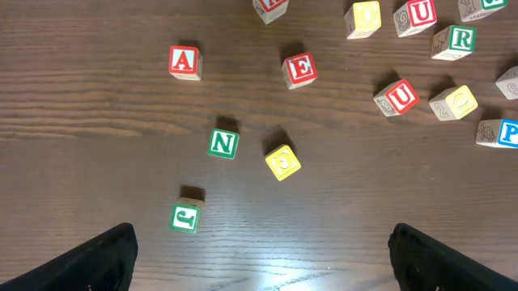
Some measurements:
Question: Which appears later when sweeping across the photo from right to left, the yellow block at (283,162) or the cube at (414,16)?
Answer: the yellow block

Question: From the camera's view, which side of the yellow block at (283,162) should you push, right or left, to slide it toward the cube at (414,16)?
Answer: left

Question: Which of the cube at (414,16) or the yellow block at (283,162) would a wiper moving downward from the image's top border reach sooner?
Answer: the cube

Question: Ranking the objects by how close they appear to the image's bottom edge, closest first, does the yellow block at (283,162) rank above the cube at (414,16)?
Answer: yes

